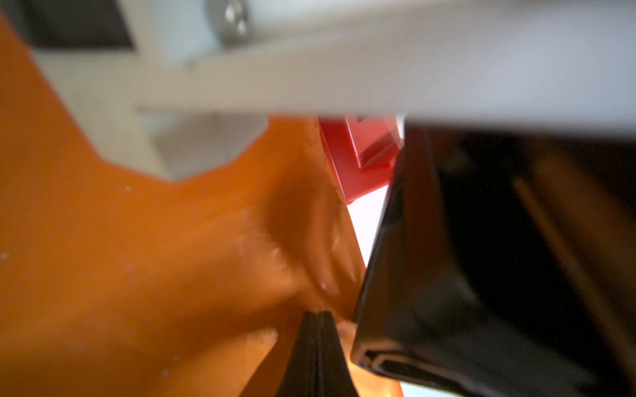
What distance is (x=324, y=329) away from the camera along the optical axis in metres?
0.081

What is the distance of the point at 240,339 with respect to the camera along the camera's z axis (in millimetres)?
100

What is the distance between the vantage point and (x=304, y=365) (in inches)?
2.56

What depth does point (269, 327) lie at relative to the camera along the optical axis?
10.4cm

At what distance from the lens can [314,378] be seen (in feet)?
0.202

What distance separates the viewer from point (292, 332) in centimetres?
10.7

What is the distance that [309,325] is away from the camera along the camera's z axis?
0.082 m
